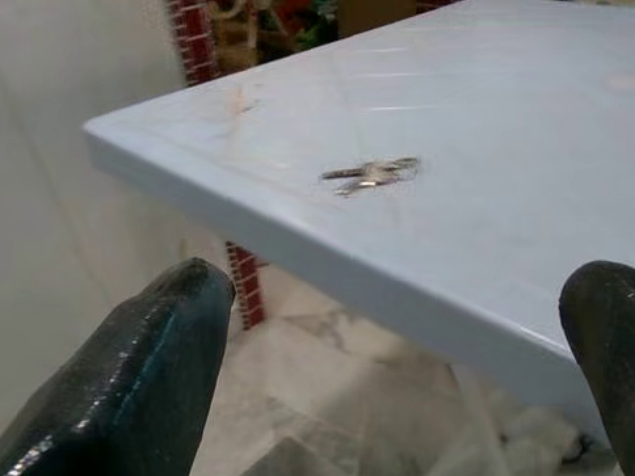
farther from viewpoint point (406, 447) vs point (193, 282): point (406, 447)
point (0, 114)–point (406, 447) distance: 897 millimeters
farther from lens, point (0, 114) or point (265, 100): point (0, 114)
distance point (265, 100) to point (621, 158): 331 millimeters
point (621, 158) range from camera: 362 millimeters
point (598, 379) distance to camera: 88 millimeters
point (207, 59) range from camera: 1026 millimeters
